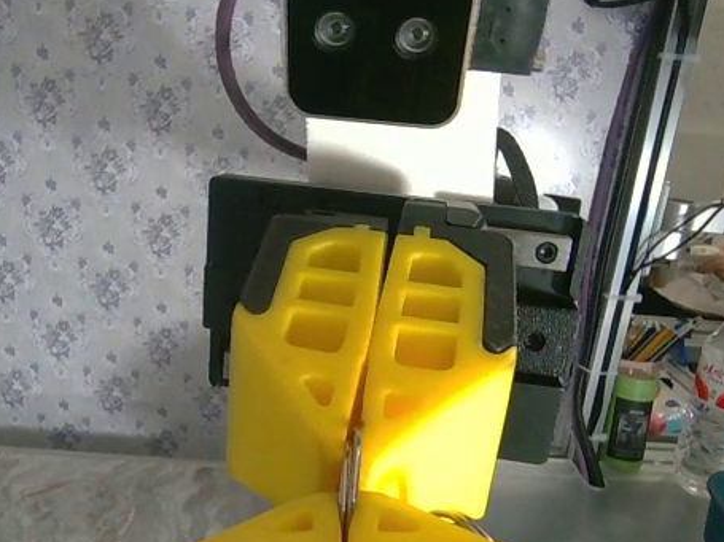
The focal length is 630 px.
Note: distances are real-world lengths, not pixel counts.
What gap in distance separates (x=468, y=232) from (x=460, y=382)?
1.85 inches

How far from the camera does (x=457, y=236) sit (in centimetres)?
13.8

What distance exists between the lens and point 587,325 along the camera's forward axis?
689 millimetres

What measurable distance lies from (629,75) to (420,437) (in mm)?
632

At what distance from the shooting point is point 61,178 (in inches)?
25.14

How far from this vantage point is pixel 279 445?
0.329 ft

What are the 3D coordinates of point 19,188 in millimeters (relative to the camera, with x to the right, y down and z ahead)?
(-359, -87, 638)

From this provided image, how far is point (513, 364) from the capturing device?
0.108 m

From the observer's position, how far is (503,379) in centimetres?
10.6

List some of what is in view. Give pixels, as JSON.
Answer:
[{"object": "keyring", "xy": [347, 480]}]

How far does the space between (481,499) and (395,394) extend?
0.029 m

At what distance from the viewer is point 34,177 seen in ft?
2.088

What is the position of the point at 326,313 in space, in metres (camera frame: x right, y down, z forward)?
(-0.006, 0.008, 0.112)

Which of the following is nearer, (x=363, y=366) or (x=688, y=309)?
(x=363, y=366)

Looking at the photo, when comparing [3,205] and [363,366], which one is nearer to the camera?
[363,366]

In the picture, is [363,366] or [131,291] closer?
[363,366]

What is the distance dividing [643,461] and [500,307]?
0.716 m

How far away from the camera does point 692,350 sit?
3.438ft
